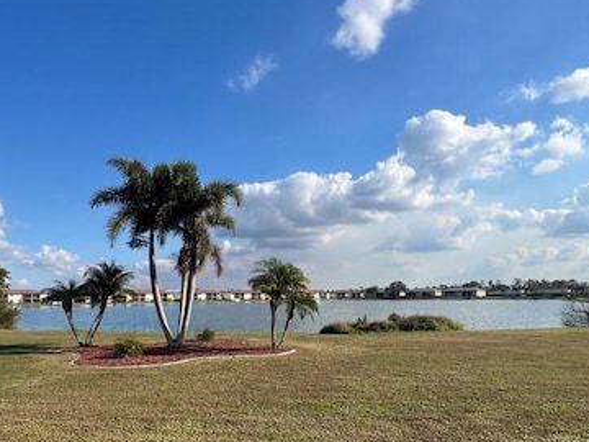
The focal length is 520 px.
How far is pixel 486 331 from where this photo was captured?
2513cm

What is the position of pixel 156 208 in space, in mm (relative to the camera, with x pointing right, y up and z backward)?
(-4553, 322, -17145)

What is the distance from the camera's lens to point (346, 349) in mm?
17032

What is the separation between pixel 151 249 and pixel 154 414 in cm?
1044

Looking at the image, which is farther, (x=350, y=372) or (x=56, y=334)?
(x=56, y=334)

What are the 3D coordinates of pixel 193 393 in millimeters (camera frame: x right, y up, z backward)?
(-1820, -3159, -9107)

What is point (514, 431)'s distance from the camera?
629cm

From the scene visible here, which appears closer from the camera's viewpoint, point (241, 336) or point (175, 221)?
point (175, 221)

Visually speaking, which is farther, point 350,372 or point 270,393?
point 350,372

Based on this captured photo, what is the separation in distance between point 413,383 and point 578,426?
3593 mm

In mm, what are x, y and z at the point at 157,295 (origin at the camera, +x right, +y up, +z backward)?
(-4541, -2550, -17042)

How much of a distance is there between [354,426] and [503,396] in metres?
3.29

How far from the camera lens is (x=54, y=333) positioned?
24.7m

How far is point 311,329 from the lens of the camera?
30.4 metres

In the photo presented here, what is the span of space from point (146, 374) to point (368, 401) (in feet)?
18.8

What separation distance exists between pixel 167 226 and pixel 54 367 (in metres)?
6.11

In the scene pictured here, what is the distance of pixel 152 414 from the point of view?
7.42 meters

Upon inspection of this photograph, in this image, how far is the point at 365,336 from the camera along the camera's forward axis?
76.8 feet

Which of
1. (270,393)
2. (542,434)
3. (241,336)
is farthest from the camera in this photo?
(241,336)

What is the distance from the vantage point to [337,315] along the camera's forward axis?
40844 millimetres

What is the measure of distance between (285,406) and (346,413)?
105 centimetres

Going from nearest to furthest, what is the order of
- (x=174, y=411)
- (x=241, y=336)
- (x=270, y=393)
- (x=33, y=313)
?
(x=174, y=411), (x=270, y=393), (x=241, y=336), (x=33, y=313)

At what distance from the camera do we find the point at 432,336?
22330 mm
